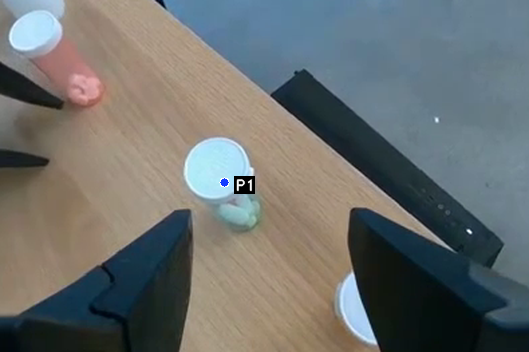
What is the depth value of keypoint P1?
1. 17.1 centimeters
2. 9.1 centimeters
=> 1
